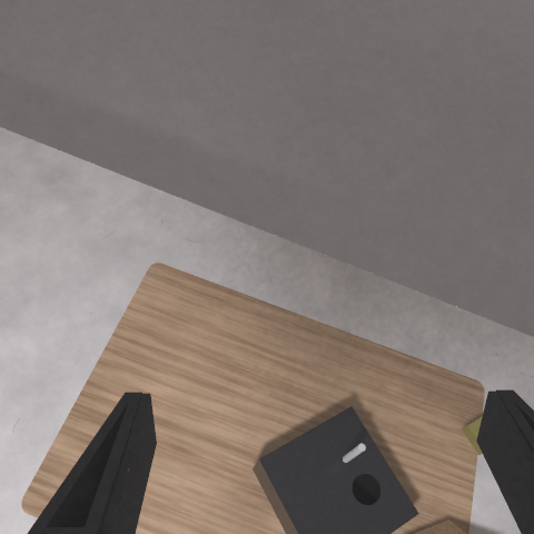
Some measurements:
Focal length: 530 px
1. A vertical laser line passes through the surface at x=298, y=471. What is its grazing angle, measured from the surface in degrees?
90
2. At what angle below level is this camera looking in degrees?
58
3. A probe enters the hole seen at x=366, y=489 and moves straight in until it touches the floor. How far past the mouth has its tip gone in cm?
4
